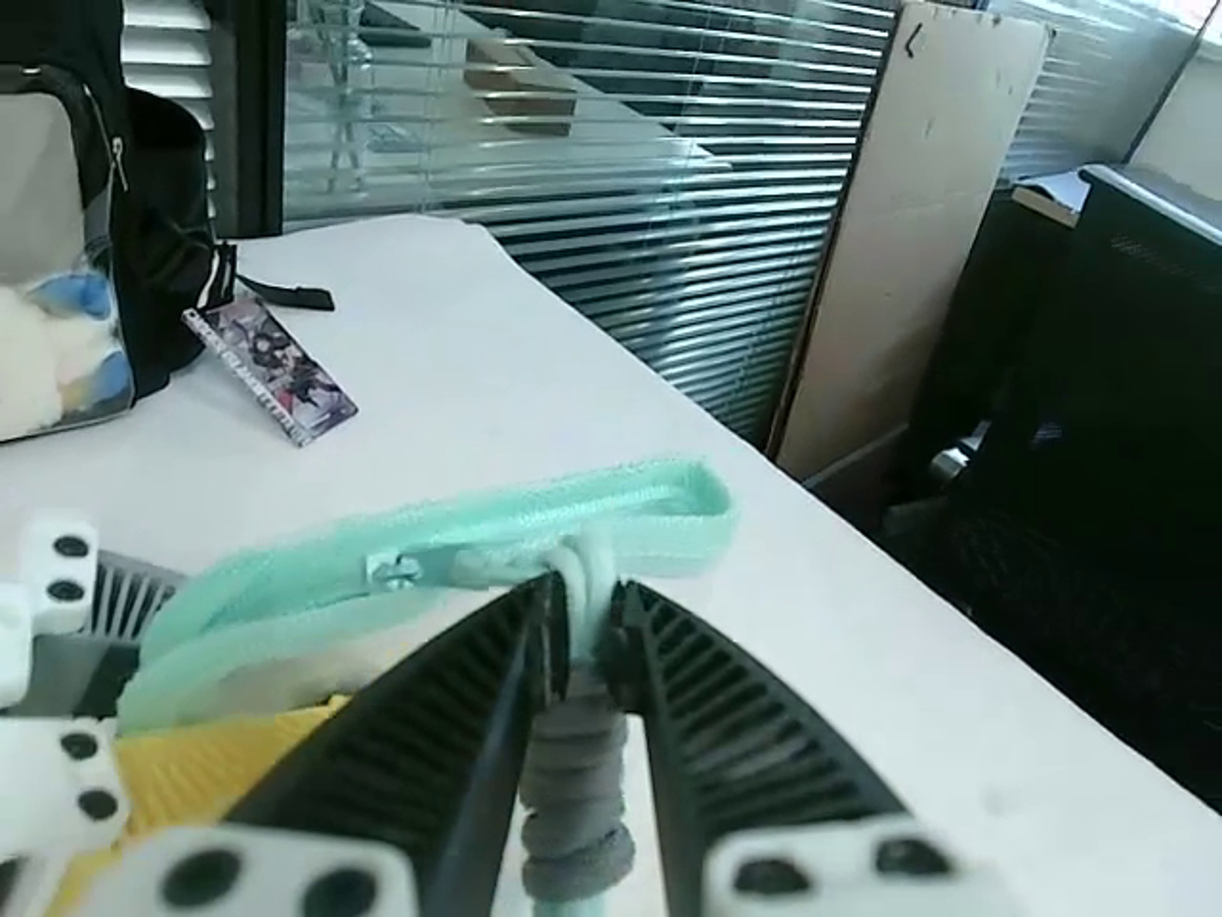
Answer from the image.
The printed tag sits 493 millimetres from the camera.
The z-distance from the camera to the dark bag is 395 millimetres.
